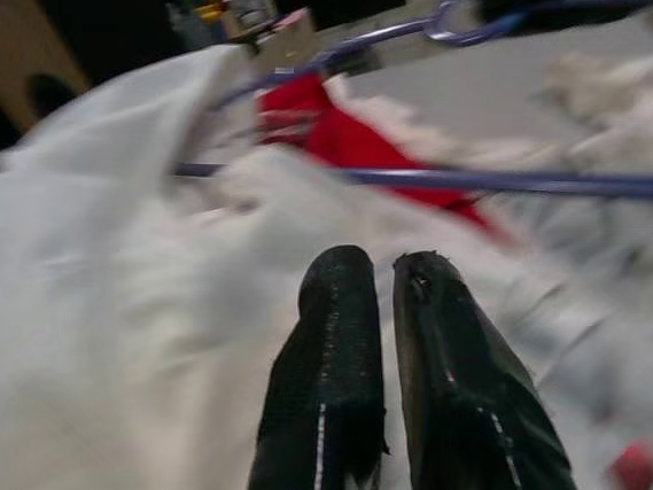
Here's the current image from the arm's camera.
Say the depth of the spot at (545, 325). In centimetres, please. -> 15.5
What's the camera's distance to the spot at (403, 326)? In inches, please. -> 3.1
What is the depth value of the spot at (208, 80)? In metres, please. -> 0.246
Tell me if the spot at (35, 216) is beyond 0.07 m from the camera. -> yep
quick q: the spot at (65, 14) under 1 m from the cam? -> yep
